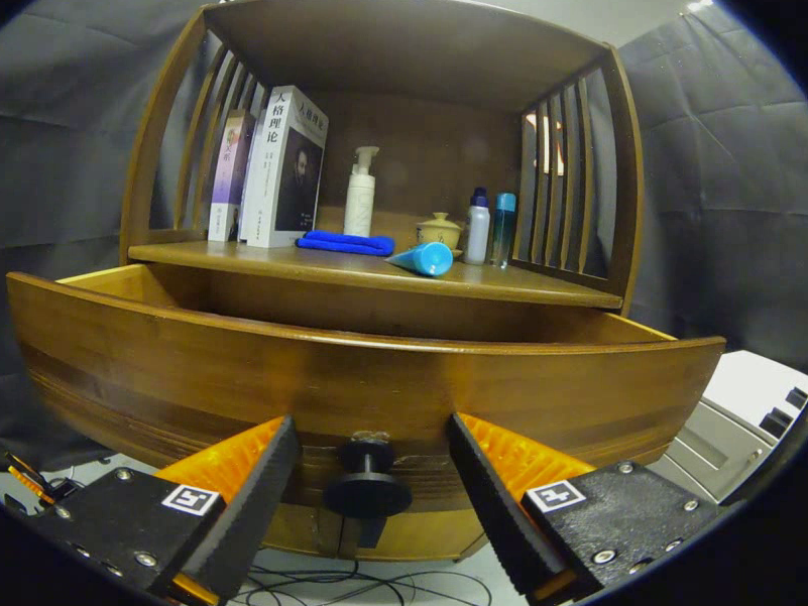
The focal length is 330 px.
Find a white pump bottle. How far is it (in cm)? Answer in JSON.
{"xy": [357, 216], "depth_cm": 52.6}
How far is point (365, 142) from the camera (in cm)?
61.2
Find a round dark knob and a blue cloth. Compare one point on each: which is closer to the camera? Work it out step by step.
Round dark knob: at (366, 496), depth ≈ 10.7 cm
Blue cloth: at (326, 241), depth ≈ 48.9 cm
Depths: 10.7 < 48.9
Closer to the camera: round dark knob
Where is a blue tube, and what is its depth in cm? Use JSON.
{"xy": [429, 259], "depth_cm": 29.4}
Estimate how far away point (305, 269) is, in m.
0.29
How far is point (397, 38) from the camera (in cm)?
36.3
